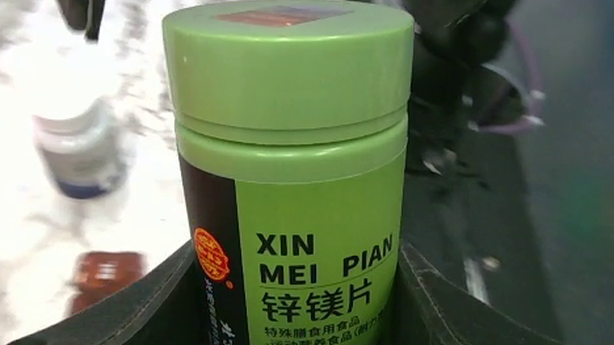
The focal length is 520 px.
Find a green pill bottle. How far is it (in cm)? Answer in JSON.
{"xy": [291, 87], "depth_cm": 8.3}
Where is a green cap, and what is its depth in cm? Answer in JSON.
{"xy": [272, 71], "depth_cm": 8.2}
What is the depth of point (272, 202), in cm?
9.3
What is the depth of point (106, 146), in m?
0.35
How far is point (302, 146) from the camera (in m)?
0.09
